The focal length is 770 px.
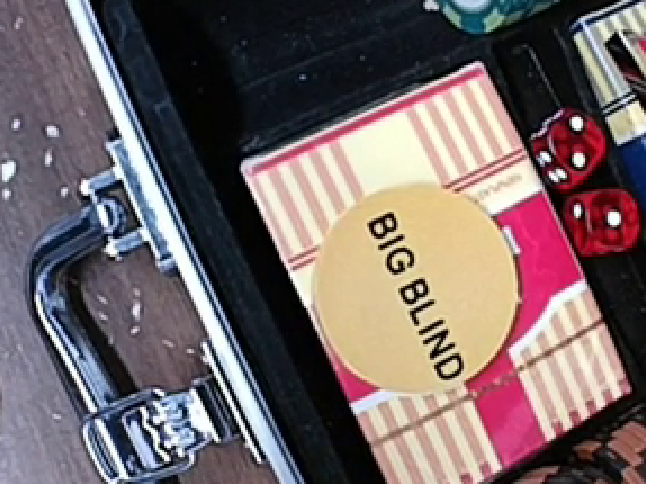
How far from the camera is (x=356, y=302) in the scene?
0.547 ft

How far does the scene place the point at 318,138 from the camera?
17.4cm

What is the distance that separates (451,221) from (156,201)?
66 mm

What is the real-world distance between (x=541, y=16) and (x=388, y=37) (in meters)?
0.042

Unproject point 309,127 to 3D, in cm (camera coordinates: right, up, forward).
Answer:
(-0.3, 2.7, 17.9)

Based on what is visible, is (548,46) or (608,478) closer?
(608,478)

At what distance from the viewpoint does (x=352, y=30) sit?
199 millimetres

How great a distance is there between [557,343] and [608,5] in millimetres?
92

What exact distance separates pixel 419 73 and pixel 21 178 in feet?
0.345

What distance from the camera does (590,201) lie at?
189mm

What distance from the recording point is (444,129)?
0.178 metres

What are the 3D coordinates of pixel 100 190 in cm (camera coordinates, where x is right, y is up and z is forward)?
(-4.9, 1.1, 16.2)

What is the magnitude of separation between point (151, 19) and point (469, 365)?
107 mm

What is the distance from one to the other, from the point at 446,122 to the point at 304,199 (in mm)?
39

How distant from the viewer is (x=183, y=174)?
0.155 m

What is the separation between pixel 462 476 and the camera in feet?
0.556

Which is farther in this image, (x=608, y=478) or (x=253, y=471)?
(x=253, y=471)

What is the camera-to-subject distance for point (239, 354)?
0.158 meters

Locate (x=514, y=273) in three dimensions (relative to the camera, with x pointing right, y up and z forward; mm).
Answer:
(44, -8, 173)

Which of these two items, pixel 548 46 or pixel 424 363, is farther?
pixel 548 46

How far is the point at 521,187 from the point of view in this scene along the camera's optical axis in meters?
0.179
